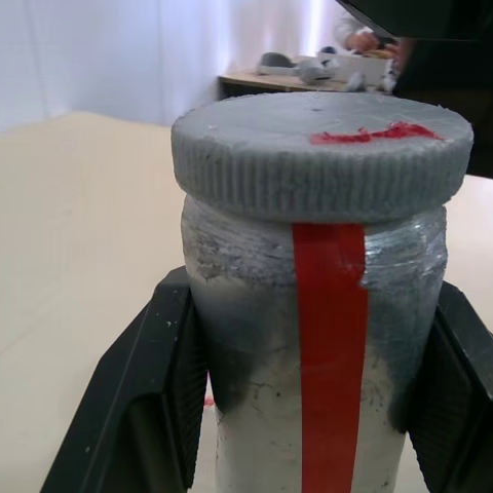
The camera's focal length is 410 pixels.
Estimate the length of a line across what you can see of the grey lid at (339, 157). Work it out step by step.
Real span ≈ 4.5 cm
Edges: (172, 155), (467, 159)
Span in the image = √((467 − 172)² + (159 − 155)²) = 295 px
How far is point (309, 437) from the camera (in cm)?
6.9
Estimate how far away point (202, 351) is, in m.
0.077
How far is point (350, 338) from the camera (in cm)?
6.0
